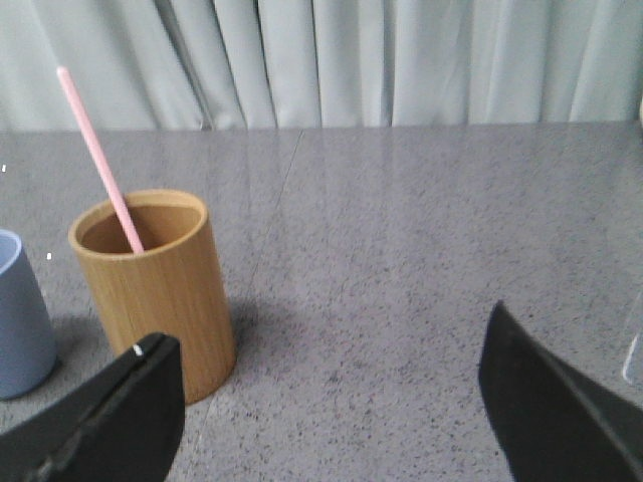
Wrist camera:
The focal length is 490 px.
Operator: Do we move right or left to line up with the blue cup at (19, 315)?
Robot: Left
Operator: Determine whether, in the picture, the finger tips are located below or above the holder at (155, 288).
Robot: Below
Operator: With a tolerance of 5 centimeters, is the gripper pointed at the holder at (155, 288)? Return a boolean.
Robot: False
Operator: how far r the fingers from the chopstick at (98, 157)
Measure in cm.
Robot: Approx. 26.8 centimeters
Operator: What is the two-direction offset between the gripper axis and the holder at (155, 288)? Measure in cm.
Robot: 9.8 centimeters left, 6.2 centimeters down
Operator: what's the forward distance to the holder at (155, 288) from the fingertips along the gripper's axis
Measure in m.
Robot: Approx. 0.158 meters
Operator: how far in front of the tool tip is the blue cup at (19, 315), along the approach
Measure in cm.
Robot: Approx. 19.2 centimeters
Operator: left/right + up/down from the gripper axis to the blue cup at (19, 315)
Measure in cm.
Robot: 20.3 centimeters left, 9.9 centimeters down
